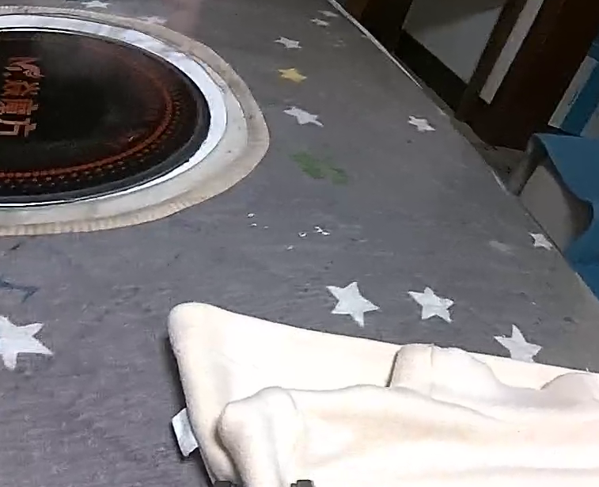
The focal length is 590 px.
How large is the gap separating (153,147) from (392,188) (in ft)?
0.474

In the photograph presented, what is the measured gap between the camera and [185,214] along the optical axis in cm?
27.3

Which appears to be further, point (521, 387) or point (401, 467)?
point (521, 387)

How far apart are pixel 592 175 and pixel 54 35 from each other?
3.260 feet

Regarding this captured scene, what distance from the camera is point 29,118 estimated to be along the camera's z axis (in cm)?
30.8

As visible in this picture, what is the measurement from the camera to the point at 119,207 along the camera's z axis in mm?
264

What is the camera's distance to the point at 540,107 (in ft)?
7.801

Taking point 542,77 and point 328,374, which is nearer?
point 328,374

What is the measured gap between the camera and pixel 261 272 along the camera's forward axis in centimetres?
25.7

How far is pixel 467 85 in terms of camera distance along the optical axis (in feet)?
8.280

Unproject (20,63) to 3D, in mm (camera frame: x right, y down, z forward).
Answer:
(-186, -130, 358)

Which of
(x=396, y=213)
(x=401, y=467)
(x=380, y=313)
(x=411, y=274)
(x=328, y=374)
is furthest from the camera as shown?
(x=396, y=213)

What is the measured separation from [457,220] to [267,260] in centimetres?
14.7

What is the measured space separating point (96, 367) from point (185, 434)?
0.042 metres

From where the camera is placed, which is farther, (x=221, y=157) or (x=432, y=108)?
(x=432, y=108)

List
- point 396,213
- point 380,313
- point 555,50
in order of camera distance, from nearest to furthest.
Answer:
point 380,313 → point 396,213 → point 555,50

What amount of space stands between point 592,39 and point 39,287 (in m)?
2.563

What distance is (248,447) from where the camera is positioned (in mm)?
155

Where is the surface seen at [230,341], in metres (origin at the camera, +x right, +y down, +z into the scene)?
(-0.024, 0.033, 0.198)

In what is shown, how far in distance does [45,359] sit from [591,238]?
104.2 cm

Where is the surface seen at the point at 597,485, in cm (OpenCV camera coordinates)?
(11.8, 8.8, 19.4)

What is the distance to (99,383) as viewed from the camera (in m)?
0.185

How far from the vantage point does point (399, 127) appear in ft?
1.444
